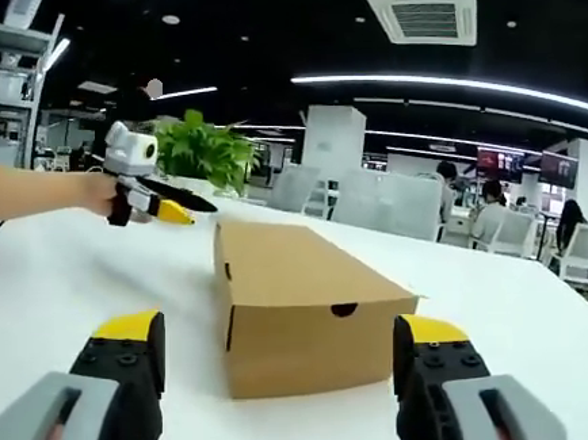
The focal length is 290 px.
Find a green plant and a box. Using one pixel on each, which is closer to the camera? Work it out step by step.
Green plant: pixel (202, 150), depth ~ 81.4 cm
Box: pixel (308, 313), depth ~ 18.7 cm
Depths: 18.7 < 81.4
Answer: box
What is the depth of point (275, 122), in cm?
508.5
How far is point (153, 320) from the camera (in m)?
0.096
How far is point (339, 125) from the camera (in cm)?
497.5
